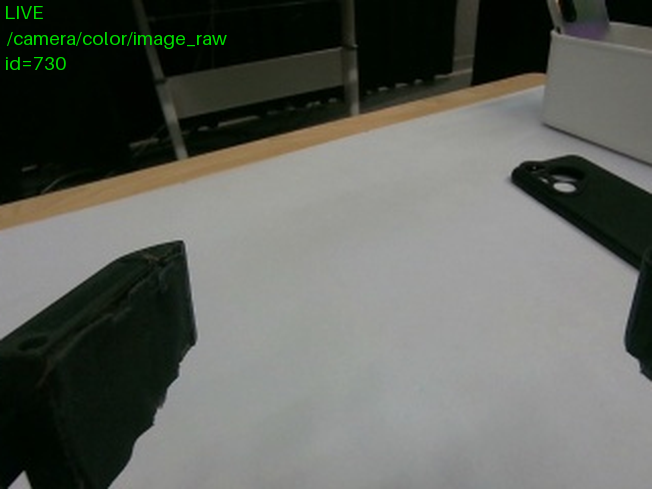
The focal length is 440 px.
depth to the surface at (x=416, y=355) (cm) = 23.3
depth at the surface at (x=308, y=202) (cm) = 37.2
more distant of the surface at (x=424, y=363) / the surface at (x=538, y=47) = surface at (x=538, y=47)
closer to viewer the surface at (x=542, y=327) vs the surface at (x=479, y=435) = surface at (x=479, y=435)
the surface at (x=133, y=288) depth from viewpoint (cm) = 7.6
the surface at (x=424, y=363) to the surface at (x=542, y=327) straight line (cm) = 7.4
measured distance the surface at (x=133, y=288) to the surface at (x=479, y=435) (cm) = 17.4
